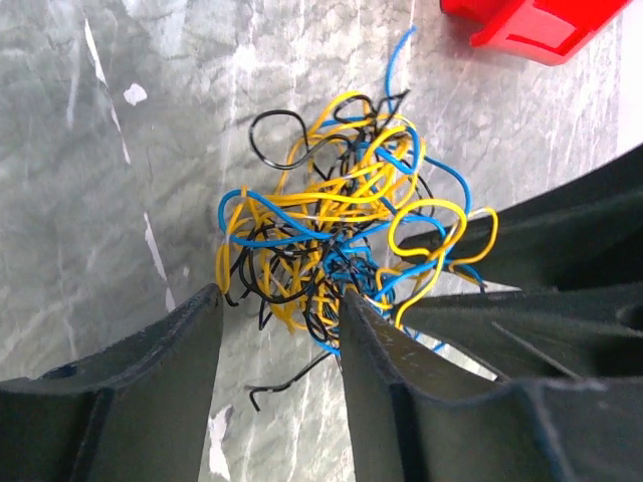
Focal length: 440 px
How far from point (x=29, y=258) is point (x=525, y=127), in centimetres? 34.8cm.
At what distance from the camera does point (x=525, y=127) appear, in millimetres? 349mm.
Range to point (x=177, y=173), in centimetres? 14.6cm.
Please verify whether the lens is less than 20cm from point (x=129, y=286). Yes.
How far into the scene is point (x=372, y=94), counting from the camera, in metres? 0.214m.
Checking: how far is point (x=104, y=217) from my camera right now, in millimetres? 130mm.
